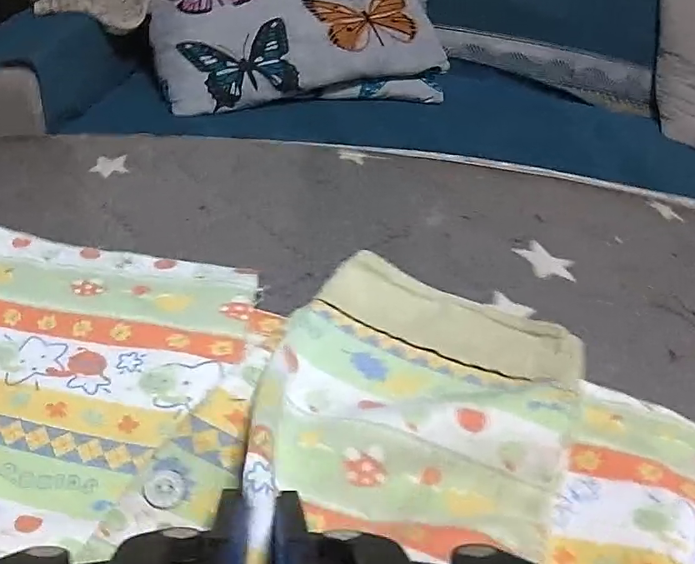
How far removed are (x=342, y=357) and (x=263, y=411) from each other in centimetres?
3.7

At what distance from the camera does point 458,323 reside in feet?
0.753

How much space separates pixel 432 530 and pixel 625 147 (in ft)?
4.609

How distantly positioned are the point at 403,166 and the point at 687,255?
175 mm

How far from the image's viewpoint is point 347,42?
1.221 meters

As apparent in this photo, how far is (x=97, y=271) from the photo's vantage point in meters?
0.244

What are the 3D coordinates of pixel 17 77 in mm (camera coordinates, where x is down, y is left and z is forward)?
(-370, 547, 908)

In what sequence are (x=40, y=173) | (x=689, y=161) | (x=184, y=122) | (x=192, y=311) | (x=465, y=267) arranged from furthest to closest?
(x=689, y=161), (x=184, y=122), (x=40, y=173), (x=465, y=267), (x=192, y=311)

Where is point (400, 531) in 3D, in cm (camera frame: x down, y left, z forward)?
(6.7, -1.6, 15.9)

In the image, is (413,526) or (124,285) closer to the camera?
(413,526)

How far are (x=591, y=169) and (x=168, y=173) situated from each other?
42.51 inches

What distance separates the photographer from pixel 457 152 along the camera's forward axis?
1.151m

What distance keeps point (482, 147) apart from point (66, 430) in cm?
111.1

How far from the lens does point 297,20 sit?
3.949 feet

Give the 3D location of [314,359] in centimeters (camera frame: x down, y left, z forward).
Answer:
(2.6, 1.1, 20.8)

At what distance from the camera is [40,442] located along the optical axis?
177 millimetres

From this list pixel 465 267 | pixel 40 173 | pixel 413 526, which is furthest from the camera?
pixel 40 173

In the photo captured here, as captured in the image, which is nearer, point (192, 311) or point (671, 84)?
point (192, 311)

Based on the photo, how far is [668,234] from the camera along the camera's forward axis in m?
0.336

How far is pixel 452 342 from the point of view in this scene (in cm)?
22.0

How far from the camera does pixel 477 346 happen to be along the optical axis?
22.0 cm

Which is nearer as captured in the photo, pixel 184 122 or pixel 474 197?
pixel 474 197

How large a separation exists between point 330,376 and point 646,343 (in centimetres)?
14.9
